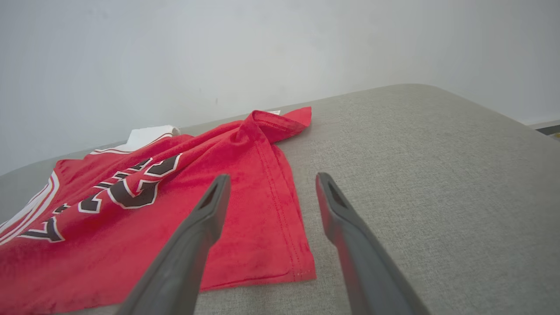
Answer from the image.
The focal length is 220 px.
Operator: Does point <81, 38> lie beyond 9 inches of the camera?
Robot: yes
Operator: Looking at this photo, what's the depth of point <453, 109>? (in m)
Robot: 0.307
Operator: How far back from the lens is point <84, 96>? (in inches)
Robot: 21.9
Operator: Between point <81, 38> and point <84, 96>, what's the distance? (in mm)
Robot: 145
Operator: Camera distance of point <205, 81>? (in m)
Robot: 0.559
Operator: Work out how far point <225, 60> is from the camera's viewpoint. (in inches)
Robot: 21.1
